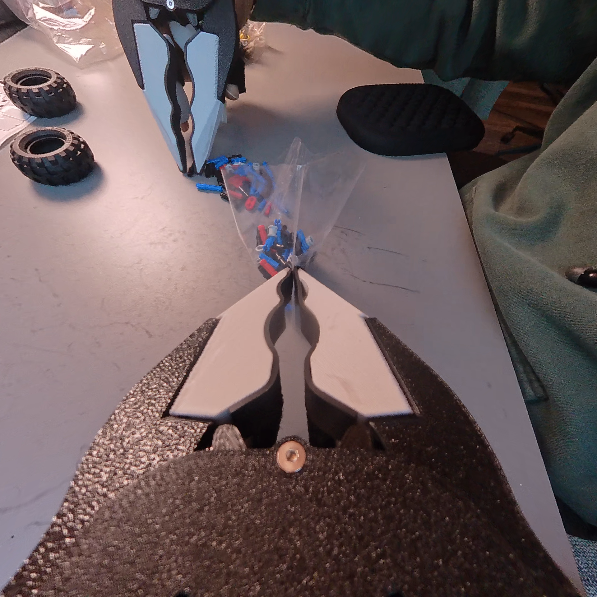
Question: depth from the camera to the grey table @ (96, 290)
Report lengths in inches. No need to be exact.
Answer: 7 in

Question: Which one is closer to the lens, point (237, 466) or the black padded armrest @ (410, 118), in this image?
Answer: point (237, 466)

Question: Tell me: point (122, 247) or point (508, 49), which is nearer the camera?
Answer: point (122, 247)

